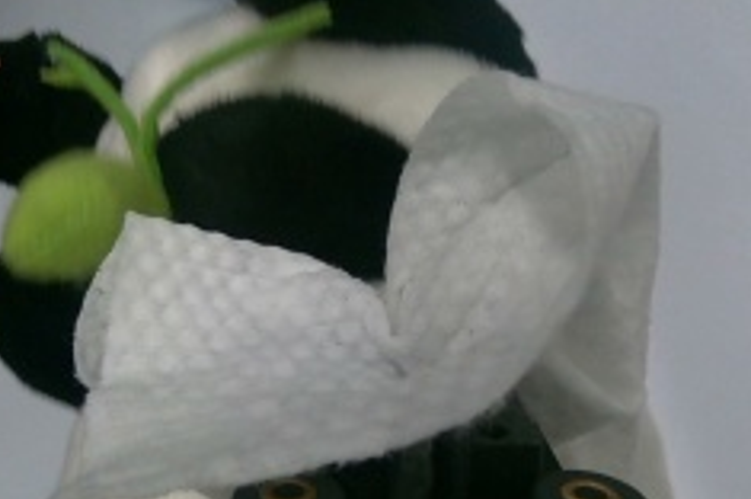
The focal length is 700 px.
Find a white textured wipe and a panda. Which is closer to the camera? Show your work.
White textured wipe: pixel (270, 369), depth: about 8.8 cm
Panda: pixel (289, 132), depth: about 13.4 cm
Compare the depths: 8.8 < 13.4
Closer to the camera: white textured wipe
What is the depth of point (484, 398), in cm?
8.3
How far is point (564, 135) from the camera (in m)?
0.09
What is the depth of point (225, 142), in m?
0.14
